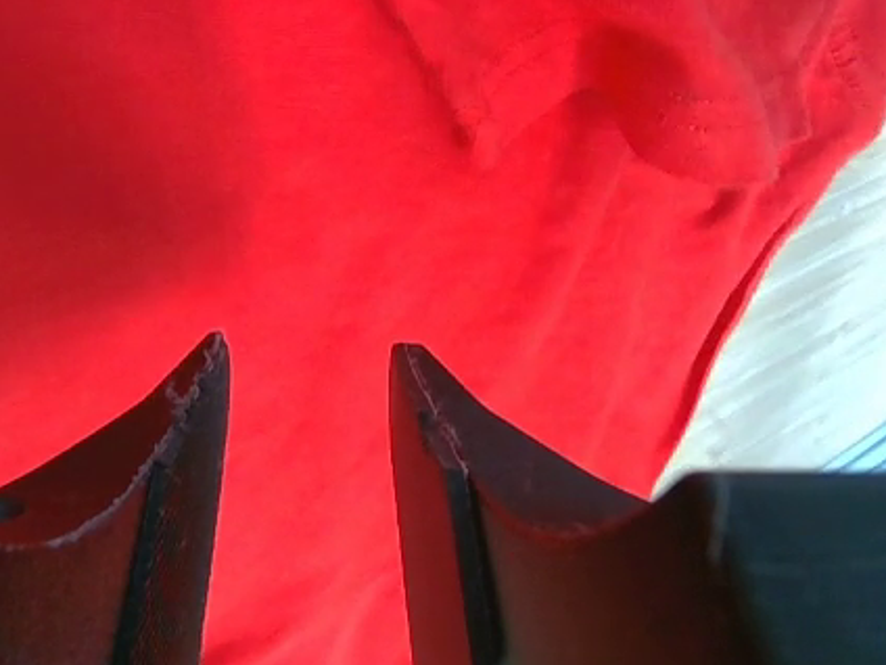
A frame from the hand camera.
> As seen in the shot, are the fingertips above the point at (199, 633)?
Yes.
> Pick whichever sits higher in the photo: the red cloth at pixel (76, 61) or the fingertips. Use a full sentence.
In the photo, the red cloth at pixel (76, 61) appears higher than the fingertips.
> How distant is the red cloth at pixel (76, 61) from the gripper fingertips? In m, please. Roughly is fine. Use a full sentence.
From the end effector fingertips to the red cloth at pixel (76, 61) it is 0.06 meters.
